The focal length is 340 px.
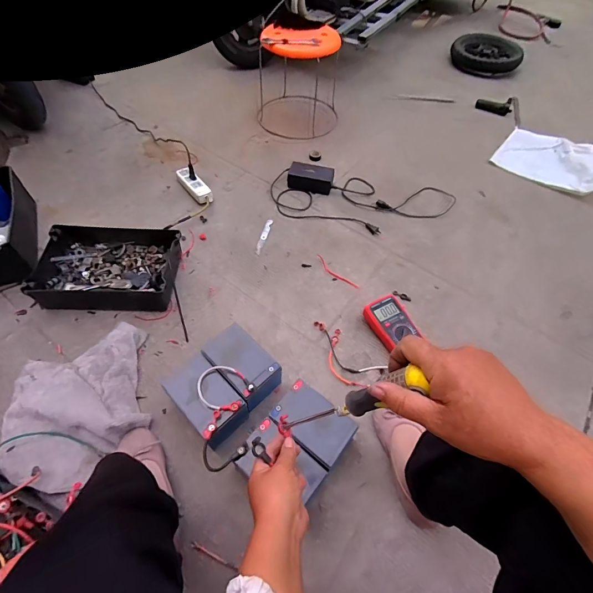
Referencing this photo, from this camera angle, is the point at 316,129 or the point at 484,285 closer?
the point at 484,285

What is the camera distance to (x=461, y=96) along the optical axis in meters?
1.589

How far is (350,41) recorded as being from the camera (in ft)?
5.423

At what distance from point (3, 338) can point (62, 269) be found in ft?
0.680

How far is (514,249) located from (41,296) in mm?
1298

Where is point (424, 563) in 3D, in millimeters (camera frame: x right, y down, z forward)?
(228, 475, 609)

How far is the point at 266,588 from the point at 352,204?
1.036 m

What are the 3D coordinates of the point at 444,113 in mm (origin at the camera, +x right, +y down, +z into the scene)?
(684, -845, 1584)

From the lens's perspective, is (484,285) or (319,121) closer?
(484,285)

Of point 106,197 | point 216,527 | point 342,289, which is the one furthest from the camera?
point 106,197

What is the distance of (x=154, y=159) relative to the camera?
4.102 ft

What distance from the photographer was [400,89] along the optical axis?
69.17 inches

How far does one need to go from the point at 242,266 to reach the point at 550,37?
2460 mm

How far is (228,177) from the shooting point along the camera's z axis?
120.2 centimetres

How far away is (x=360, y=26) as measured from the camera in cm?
164.3

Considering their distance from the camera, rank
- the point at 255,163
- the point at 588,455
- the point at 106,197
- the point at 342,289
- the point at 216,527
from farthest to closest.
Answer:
the point at 255,163 > the point at 106,197 > the point at 342,289 > the point at 216,527 > the point at 588,455

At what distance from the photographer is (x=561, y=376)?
809mm

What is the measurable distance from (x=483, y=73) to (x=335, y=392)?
190.1cm

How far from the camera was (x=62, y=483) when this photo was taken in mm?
651

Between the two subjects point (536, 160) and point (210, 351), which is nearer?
point (210, 351)

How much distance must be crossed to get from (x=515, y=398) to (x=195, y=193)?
3.423 feet

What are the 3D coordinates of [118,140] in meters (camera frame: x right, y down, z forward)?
(-0.686, -0.601, 1.318)

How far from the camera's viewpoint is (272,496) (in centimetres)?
38.3
